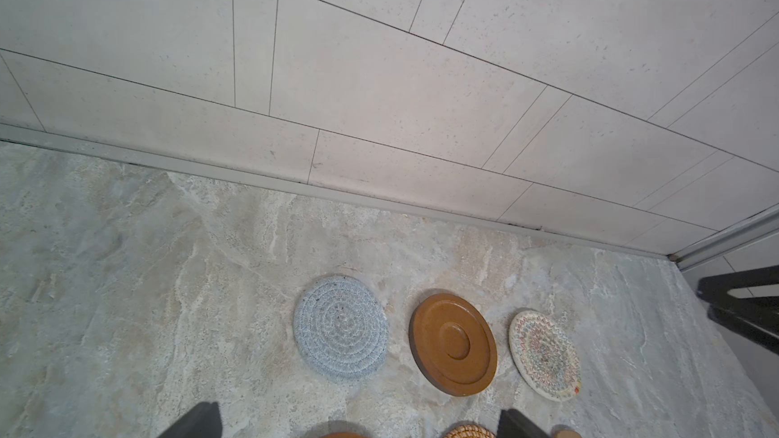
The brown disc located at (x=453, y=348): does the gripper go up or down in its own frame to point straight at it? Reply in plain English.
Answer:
In the end effector's frame, the vertical direction toward the brown disc located at (x=453, y=348) is down.
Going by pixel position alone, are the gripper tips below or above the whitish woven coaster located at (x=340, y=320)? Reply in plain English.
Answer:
The gripper tips appear below the whitish woven coaster located at (x=340, y=320) in the camera image.
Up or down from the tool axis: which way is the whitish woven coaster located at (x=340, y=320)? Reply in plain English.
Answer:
In the gripper's own frame, the vertical direction toward the whitish woven coaster located at (x=340, y=320) is down.
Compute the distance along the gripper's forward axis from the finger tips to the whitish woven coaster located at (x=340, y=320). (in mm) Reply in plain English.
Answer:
Measured along the approach axis, the fingertips are short of the whitish woven coaster located at (x=340, y=320) by 196 millimetres.
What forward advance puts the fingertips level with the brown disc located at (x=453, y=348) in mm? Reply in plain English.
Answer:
Along the gripper's pointing direction, the brown disc located at (x=453, y=348) lies ahead of the fingertips by 202 millimetres.
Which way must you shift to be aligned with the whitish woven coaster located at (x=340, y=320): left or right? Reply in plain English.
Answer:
In the photo, the whitish woven coaster located at (x=340, y=320) is found to the left of the gripper.
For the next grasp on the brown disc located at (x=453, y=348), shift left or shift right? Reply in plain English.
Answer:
The side of the gripper that the brown disc located at (x=453, y=348) is on is the right.
